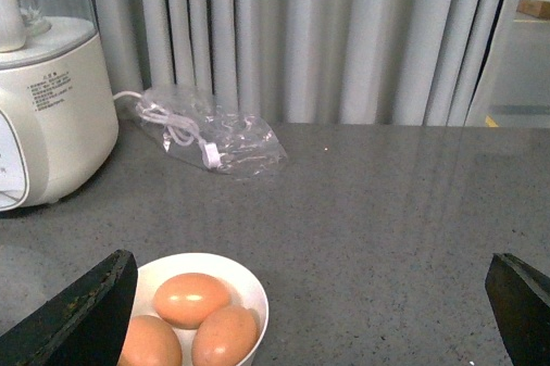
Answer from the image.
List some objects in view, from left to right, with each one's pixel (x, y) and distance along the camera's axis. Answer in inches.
- white power cord: [183, 129]; 24.0 in
- brown egg: [185, 300]; 12.9 in
- clear plastic bag: [187, 123]; 24.0 in

